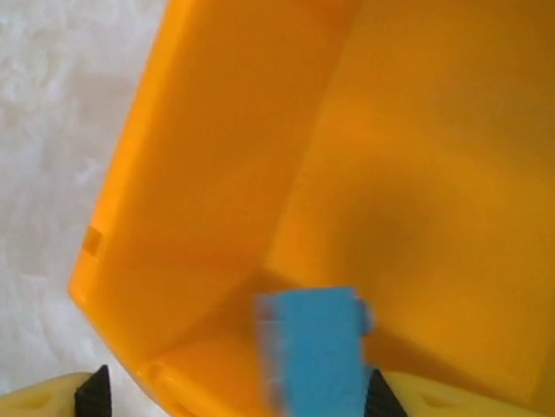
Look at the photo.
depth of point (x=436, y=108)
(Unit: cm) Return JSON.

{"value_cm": 18.5}

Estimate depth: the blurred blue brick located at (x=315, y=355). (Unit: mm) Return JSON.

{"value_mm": 137}

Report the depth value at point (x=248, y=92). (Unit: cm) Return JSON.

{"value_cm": 17.2}

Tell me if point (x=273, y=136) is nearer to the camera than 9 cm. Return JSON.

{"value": false}

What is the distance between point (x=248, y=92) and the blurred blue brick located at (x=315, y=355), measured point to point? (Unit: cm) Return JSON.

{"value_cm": 8.1}

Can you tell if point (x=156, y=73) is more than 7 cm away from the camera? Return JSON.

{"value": true}

